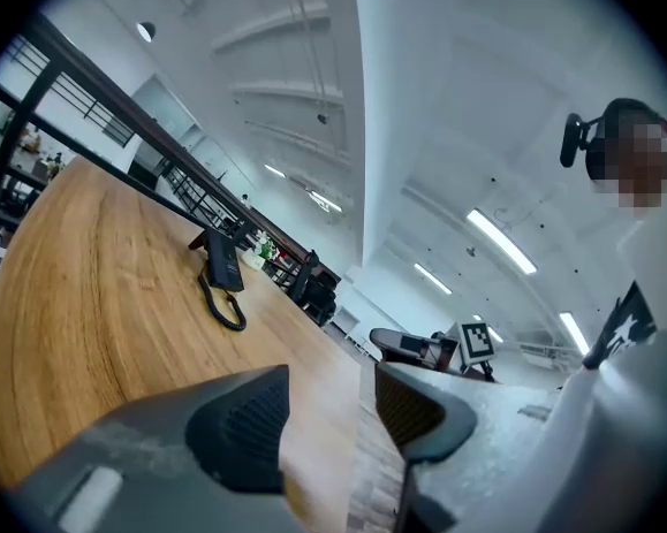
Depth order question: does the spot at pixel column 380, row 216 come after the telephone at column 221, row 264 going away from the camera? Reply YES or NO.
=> YES
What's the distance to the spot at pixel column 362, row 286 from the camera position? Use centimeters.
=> roughly 516.1 cm
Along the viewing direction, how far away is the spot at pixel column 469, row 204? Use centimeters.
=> roughly 254.6 cm
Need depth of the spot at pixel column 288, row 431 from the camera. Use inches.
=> roughly 7.8 in
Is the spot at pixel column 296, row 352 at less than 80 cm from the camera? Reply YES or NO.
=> YES
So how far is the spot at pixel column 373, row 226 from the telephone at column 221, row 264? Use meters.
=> roughly 3.337 m
